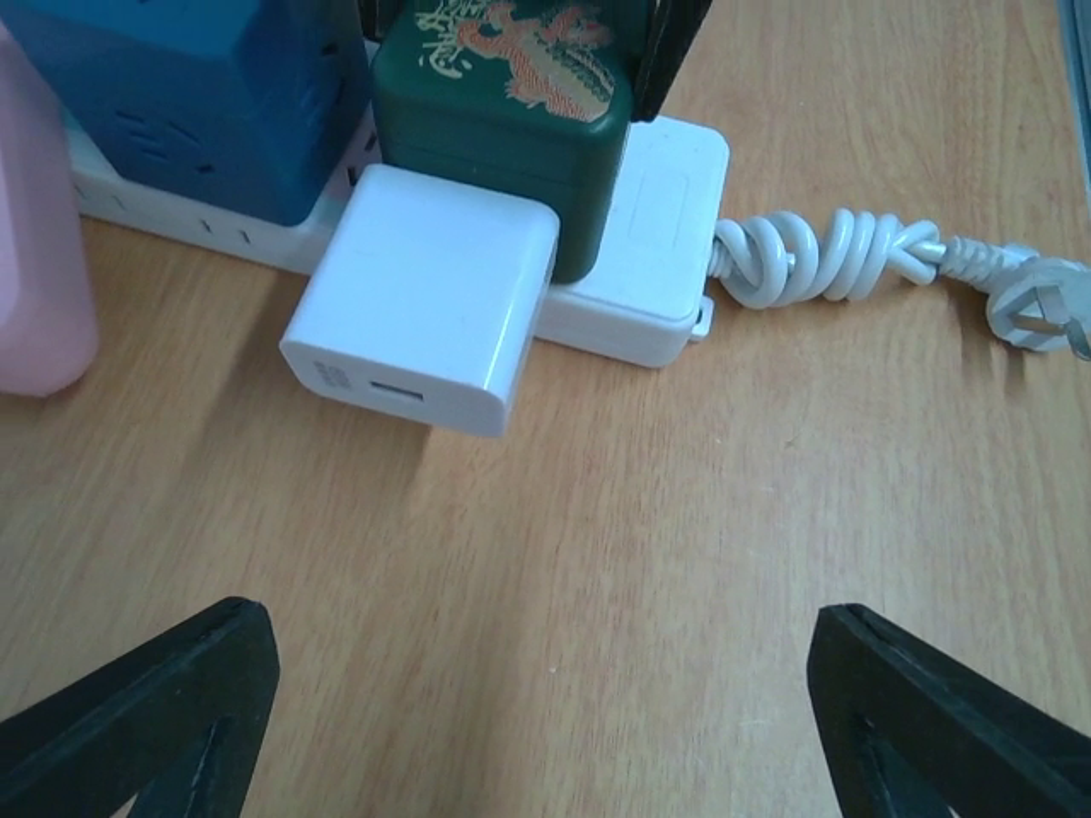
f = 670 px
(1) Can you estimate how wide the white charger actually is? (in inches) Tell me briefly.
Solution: 1.9in, roughly.
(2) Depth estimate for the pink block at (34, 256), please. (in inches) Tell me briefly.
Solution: Looks like 6.1in.
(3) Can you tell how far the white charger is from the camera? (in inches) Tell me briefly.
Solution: Estimated at 5.6in.
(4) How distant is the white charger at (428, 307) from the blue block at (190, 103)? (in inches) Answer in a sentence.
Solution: I get 3.0in.
